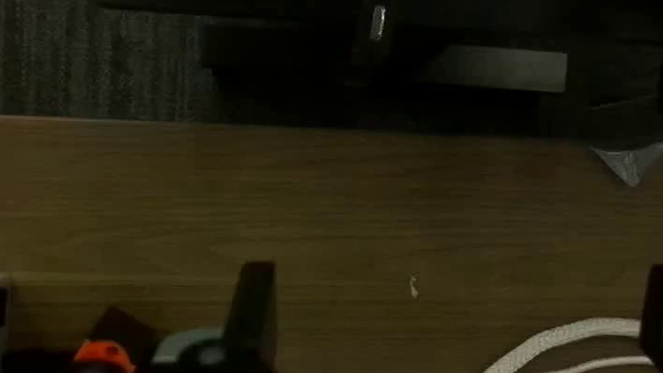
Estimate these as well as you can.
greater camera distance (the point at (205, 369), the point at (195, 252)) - The point at (195, 252)
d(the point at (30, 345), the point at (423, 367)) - 30.3 cm
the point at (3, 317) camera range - 50.4 cm
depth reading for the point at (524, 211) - 54.1 cm
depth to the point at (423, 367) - 54.1 cm
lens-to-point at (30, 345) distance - 52.6 cm
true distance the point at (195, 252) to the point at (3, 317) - 14.5 cm
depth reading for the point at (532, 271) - 54.2 cm
